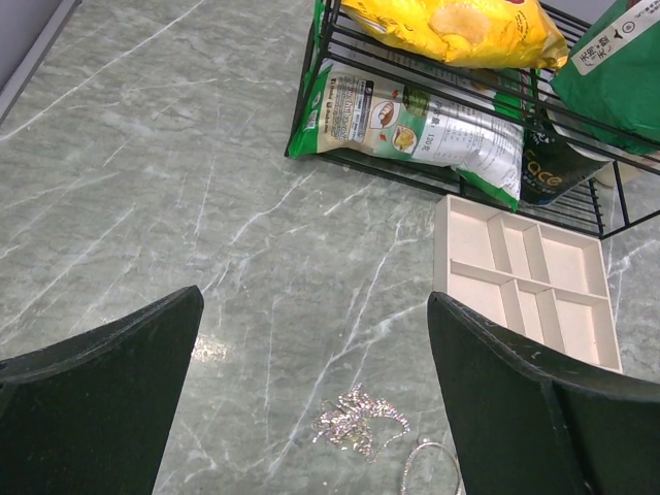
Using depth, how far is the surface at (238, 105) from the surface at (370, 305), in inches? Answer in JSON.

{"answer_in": 10.3}

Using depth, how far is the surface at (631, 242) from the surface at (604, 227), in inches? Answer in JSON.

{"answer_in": 1.9}

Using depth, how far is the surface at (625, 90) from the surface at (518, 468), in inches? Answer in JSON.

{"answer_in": 14.5}

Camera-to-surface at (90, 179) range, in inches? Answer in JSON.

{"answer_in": 14.5}

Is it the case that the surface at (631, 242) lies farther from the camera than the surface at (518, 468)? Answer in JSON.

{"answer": true}

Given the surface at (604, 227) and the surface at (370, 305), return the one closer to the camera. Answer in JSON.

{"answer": "surface at (370, 305)"}

